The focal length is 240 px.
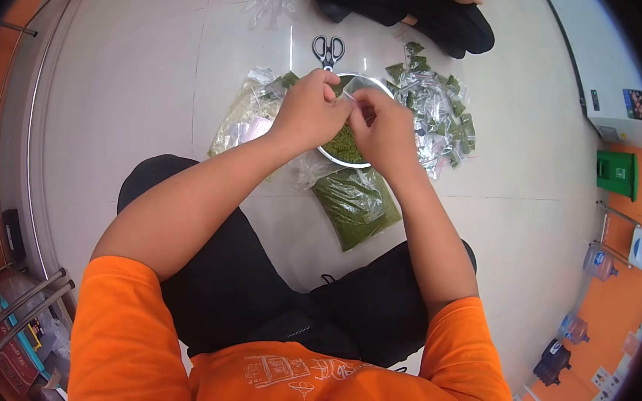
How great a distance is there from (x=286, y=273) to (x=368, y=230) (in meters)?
0.255

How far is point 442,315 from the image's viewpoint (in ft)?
0.919

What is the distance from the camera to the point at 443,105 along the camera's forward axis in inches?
22.63

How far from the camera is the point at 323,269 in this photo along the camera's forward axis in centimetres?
65.5

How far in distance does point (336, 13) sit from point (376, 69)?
19.9 cm

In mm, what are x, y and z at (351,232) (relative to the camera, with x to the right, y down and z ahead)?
(79, 83, 599)

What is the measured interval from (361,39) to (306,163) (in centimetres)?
41.1

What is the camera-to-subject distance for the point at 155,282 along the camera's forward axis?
0.180 m

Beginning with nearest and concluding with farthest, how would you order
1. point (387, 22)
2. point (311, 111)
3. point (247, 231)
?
point (311, 111), point (247, 231), point (387, 22)

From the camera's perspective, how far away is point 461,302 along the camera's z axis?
0.893 ft

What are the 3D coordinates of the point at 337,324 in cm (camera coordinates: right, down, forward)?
(3.1, 22.0, 37.6)

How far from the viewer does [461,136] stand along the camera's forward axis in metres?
0.631

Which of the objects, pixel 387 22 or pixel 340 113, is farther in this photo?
pixel 387 22

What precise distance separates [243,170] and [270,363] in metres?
0.222

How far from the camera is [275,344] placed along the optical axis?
0.308 metres

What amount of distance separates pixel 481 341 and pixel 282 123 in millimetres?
380

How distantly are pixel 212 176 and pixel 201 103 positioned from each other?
1.441ft

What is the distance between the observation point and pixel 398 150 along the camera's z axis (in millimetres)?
272

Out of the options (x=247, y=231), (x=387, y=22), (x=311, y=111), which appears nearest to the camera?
(x=311, y=111)

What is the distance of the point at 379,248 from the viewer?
0.670 m

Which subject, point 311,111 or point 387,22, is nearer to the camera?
point 311,111

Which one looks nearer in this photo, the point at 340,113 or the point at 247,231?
the point at 340,113

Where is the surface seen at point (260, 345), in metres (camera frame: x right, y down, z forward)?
(-0.092, 0.226, 0.307)
